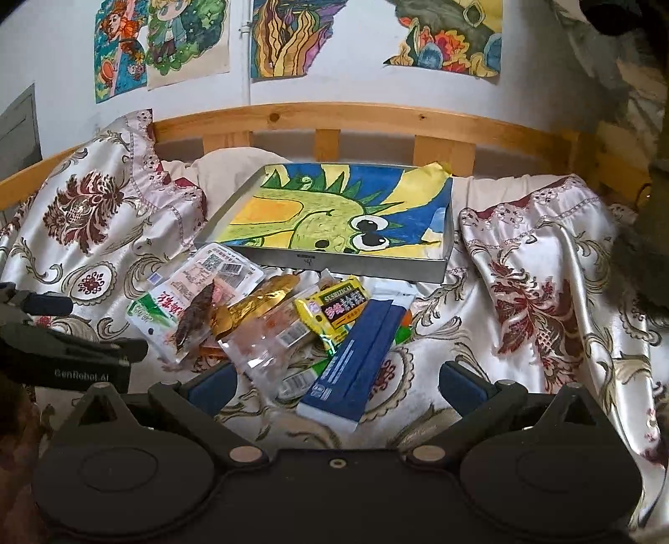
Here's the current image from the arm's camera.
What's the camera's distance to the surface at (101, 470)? The surface at (101, 470) is at a depth of 0.039 m.
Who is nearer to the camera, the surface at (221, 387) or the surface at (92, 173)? Of the surface at (221, 387) and the surface at (92, 173), the one in front from the camera's view is the surface at (221, 387).
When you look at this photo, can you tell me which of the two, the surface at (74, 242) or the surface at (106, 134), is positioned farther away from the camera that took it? Of the surface at (74, 242) and the surface at (106, 134), the one farther from the camera is the surface at (106, 134).
